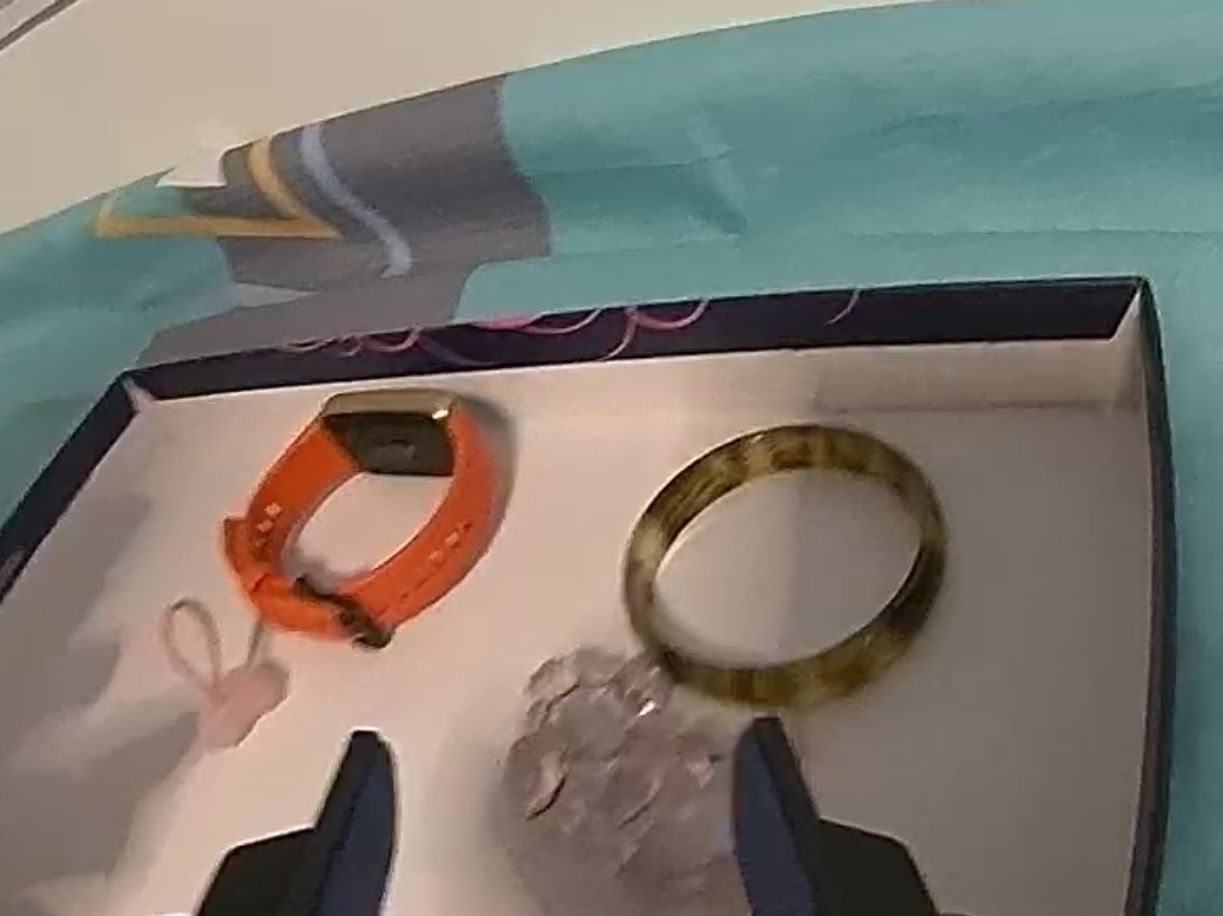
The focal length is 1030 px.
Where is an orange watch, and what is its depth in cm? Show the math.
Position in the image: (371, 429)
Endpoints: (277, 627), (466, 405)
Apparent size = sqrt((466 - 277)^2 + (627 - 405)^2) = 292 px
Real size ≈ 6.6 cm
Depth = focal length * real size / apparent size = 1030 * 6.6 / 292 = 23.3 cm
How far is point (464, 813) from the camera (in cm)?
18.5
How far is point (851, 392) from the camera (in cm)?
20.7
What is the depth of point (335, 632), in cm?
22.3
